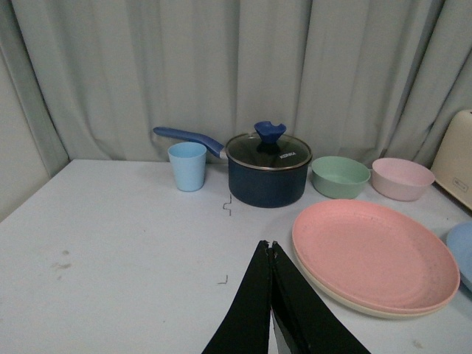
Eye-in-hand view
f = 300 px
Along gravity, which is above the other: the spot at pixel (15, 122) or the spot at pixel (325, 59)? the spot at pixel (325, 59)
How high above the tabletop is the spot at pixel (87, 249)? 0 cm
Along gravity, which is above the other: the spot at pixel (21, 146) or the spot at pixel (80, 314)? the spot at pixel (21, 146)
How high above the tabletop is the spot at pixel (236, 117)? 13 cm
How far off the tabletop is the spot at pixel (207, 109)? 14 cm
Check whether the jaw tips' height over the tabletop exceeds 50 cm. nope
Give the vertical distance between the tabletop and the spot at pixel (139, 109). 14 cm
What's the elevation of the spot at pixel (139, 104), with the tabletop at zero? 15 cm
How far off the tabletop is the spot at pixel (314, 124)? 11 cm
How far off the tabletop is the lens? 33 cm
